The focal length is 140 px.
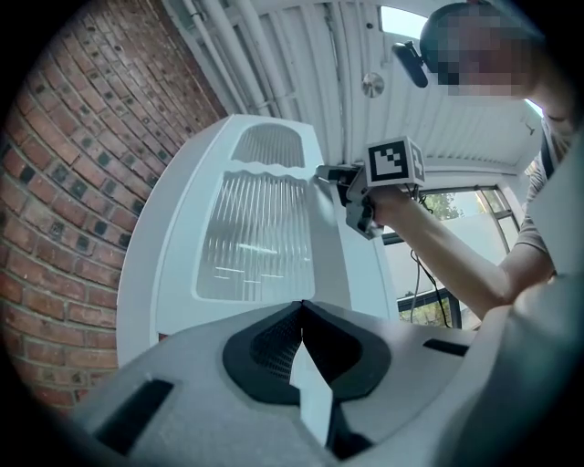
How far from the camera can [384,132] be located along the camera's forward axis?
1261 millimetres

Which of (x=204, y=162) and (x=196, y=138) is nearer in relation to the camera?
(x=204, y=162)

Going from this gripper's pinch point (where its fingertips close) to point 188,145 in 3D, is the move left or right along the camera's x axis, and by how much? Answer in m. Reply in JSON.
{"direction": "left", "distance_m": 0.401}

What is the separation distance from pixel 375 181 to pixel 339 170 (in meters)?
0.080

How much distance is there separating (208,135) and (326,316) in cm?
54.0

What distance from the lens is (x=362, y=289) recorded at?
1.180 meters

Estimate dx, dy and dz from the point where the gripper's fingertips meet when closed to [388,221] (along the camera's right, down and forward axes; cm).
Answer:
(14.1, -7.4, 9.1)

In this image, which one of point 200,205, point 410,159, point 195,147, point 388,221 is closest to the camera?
point 410,159

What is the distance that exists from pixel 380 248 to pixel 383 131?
4.507ft

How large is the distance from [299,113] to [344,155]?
2.579ft

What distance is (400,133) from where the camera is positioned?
123.2cm

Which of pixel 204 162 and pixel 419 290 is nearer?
pixel 204 162

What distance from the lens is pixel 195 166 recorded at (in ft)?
0.809

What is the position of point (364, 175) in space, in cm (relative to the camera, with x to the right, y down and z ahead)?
(10.3, -8.9, 18.9)

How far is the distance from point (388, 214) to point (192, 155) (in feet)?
1.558

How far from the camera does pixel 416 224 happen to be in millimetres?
168

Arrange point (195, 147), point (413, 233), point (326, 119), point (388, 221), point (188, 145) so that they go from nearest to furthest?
point (413, 233) → point (388, 221) → point (195, 147) → point (188, 145) → point (326, 119)

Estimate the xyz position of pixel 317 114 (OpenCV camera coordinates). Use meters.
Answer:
(0.206, -1.231, 1.154)

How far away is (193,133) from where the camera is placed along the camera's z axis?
528mm

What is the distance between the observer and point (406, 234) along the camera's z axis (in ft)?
0.604

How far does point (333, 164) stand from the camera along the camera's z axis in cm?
174.5

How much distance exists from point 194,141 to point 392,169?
57.9 centimetres

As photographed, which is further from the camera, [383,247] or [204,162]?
[383,247]

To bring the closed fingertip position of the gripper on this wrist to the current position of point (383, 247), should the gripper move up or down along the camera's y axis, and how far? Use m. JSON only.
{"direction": "down", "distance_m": 0.092}

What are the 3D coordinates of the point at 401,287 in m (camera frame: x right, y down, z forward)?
(1.290, 0.668, 1.397)

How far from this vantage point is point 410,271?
143.3 cm

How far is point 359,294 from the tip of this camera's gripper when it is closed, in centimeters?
131.1
